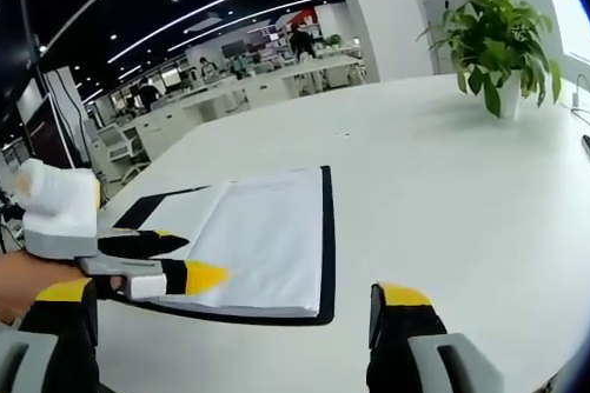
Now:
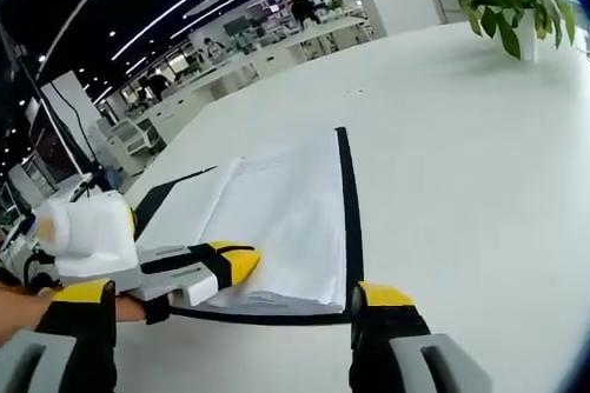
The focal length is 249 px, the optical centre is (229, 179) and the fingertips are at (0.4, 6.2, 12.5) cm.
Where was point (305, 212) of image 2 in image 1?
[288, 238]
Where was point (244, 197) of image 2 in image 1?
[233, 219]
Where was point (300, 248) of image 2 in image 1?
[283, 266]
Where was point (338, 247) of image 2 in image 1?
[315, 268]
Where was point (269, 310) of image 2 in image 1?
[251, 311]
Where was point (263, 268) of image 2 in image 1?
[248, 280]
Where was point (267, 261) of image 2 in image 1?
[253, 275]
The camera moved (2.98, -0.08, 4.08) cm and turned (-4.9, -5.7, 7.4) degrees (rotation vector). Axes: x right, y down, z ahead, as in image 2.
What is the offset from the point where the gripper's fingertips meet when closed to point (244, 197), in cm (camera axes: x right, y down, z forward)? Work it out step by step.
Match in image 1: (233, 219)
Lens distortion: small
Corrected for the turn = (233, 219) rotated by (4.9, 5.7, -7.4) degrees = (261, 195)
Parallax in x = 261 − 244 = 17 px
Pixels from centre = 261 − 229 = 32 px
Depth = (focal length × move right − pixels from centre × move ahead) / parallax = (249 × 2.98 − 32 × 4.08) / 17 = (742.02 − 130.56) / 17 = 611.46 / 17 = 36.0 cm
Right of the camera = (x − centre x) × depth / focal length = (244 − 229) × 36.0 / 249 = 2.2 cm
Down from the camera = (y − centre y) × depth / focal length = (197 − 179) × 36.0 / 249 = 2.6 cm
Offset = (right, down, depth) − fingertips = (2.2, 2.6, 36.0) − (0.4, 6.2, 12.5) = (1.8, -3.6, 23.5) cm
Would closing now pinch that exact spot? no
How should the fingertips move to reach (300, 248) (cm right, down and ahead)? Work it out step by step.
Match in image 1: (283, 266)
Lens distortion: small
Corrected for the turn = (283, 266) rotated by (4.9, 5.7, -7.4) degrees = (317, 236)
Parallax in x = 317 − 300 = 17 px
Pixels from centre = 317 − 229 = 88 px
Depth = (focal length × move right − pixels from centre × move ahead) / parallax = (249 × 2.98 − 88 × 4.08) / 17 = (742.02 − 359.04) / 17 = 382.98 / 17 = 22.5 cm
Right of the camera ≈ 6.9 cm
Down from the camera ≈ 6.6 cm
Offset = (right, down, depth) − fingertips = (6.9, 6.6, 22.5) − (0.4, 6.2, 12.5) = (6.5, 0.4, 10.0) cm
Would closing now pinch that exact spot? no
